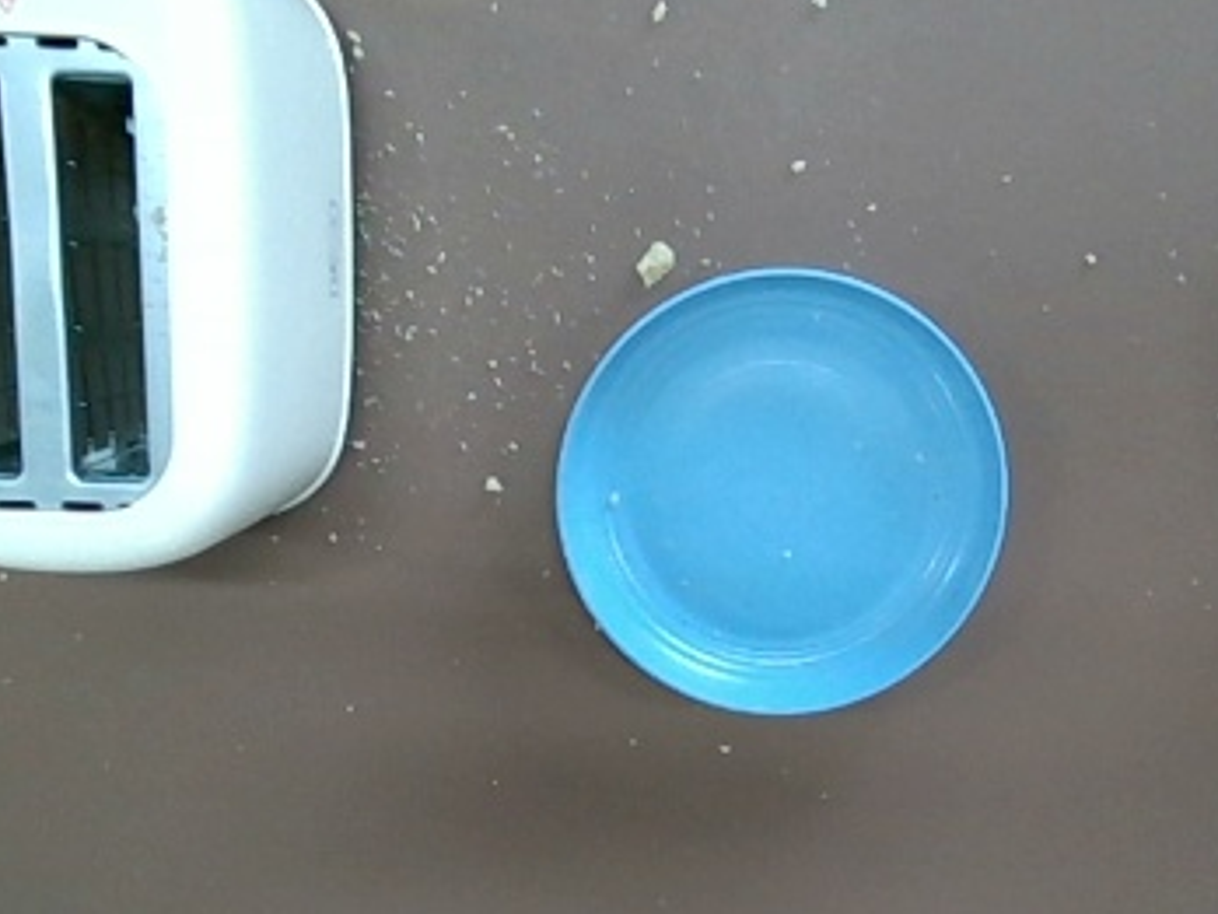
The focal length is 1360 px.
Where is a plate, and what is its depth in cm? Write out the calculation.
Position in the image: (782, 457)
Edge pixels: (558, 492), (1006, 492)
Apparent size = 1006 - 558 = 448 px
Actual size ≈ 19.7 cm
Distance from the camera = focal length × actual size / apparent size = 1360 × 19.7 / 448 = 59.8 cm
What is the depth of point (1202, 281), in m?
0.607
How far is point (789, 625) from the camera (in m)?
0.624
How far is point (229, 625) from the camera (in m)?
0.620
